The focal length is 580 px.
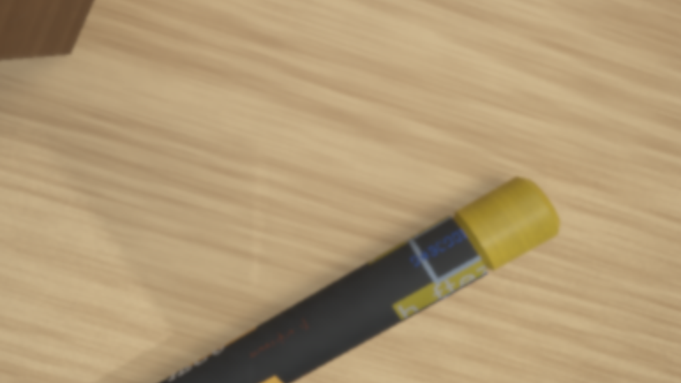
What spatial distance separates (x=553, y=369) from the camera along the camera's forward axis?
3.77 inches

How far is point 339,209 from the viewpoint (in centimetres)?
8.5

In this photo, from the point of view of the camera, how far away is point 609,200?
89 mm

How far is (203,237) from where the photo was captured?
84mm

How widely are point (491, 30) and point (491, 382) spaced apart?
5.4 cm

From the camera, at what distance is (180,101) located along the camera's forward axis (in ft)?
0.256

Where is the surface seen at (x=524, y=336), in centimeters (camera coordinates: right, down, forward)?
(2.8, 2.2, 9.4)

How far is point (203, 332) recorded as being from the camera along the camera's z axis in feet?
0.287

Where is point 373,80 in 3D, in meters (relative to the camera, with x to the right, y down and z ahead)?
(0.004, -0.015, 0.081)

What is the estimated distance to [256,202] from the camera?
0.083 metres

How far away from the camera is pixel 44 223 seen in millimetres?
80
